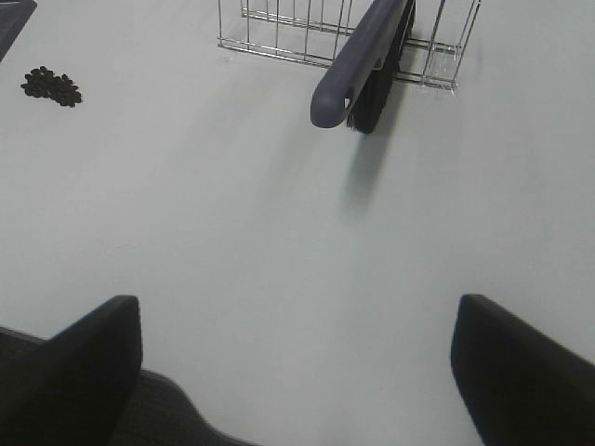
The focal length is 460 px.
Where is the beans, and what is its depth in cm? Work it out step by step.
Pixel: (51, 85)
Opposite edges: (24, 77), (81, 94)
Size in the image = √((81 − 24)² + (94 − 77)²) = 59 px
Real size ≈ 6.8 cm
Distance = focal length × real size / size in the image = 460 × 6.8 / 59 = 53.0 cm
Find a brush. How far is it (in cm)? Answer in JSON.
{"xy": [358, 60], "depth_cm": 35.7}
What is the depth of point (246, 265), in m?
0.395
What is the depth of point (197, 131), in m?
0.492
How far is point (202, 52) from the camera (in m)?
0.578
